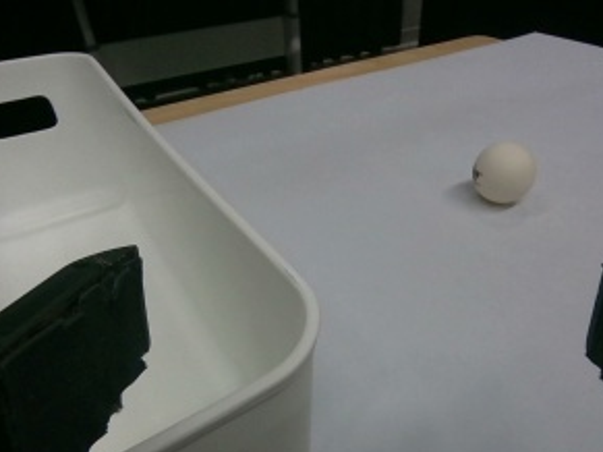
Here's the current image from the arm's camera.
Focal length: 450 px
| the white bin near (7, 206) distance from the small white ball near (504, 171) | 31.9 cm. |
